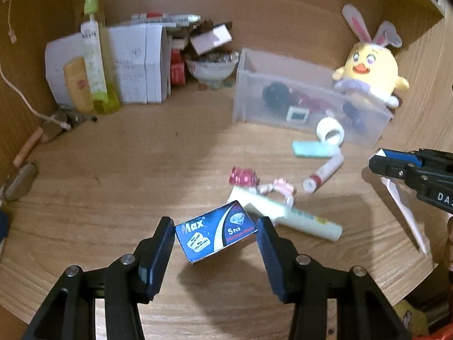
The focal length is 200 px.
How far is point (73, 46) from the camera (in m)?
0.199
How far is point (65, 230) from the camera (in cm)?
14.2
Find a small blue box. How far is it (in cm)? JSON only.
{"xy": [215, 235], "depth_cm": 11.3}
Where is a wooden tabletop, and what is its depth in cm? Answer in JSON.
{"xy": [120, 183], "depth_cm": 18.7}
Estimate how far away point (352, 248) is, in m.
0.145
